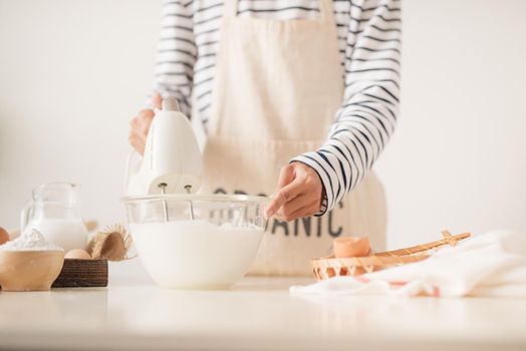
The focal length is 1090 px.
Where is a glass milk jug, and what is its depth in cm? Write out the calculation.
Position in the image: (56, 215)
Endpoints: (35, 189), (84, 249)
Size in the image = sqrt((84 - 35)**2 + (249 - 189)**2) = 77 px
True size ~ 14.0 cm
Distance from the camera = focal length * true size / size in the image = 1090 * 14.0 / 77 = 198.2 cm
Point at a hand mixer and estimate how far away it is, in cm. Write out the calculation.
Position in the image: (167, 157)
Endpoints: (165, 220), (176, 99)
Size in the image = sqrt((176 - 165)**2 + (220 - 99)**2) = 121 px
True size ~ 21.1 cm
Distance from the camera = focal length * true size / size in the image = 1090 * 21.1 / 121 = 190.1 cm
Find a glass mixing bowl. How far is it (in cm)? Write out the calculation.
Position in the image: (196, 237)
Endpoints: (132, 236), (261, 238)
Size in the image = sqrt((261 - 132)**2 + (238 - 236)**2) = 129 px
True size ~ 20.0 cm
Distance from the camera = focal length * true size / size in the image = 1090 * 20.0 / 129 = 169.0 cm
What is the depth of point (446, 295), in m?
1.487
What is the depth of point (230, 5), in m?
2.515
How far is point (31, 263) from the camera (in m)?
1.629
